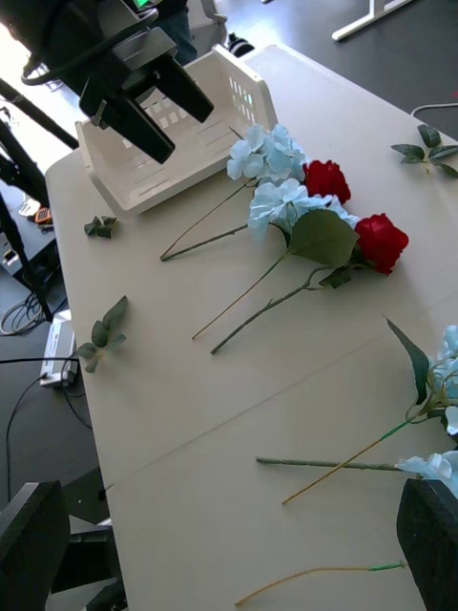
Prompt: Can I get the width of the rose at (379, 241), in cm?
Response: 7.3 cm

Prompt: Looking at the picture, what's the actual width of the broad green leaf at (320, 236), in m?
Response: 0.088 m

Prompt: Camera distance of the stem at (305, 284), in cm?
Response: 54.6 cm

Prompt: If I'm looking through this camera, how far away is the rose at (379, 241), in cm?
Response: 48.7 cm

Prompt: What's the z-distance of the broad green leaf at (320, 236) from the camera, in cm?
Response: 49.9 cm

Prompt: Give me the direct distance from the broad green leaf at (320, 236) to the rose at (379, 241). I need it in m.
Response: 0.076 m

